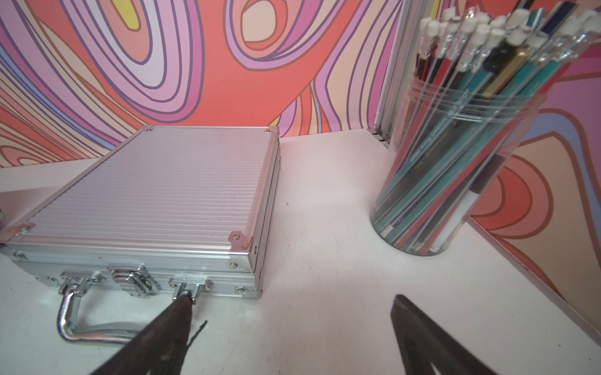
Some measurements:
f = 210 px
The metal handle at (70, 318) nearer to the lens than the surface at (140, 132)? Format: JSON

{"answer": true}

Looking at this photo, what's the depth of the smaller silver case at (156, 191) in metres? Format: JSON

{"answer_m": 0.212}

Distance of the surface at (249, 52) from the lens in metres? Format: JSON

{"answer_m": 0.369}

Determine the distance from the metal handle at (70, 318) to the surface at (140, 132). Give it in metres. Format: JSON

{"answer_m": 0.228}

Please report the distance between the lens and the surface at (99, 190). Give it in metres. Format: JSON

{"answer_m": 0.212}

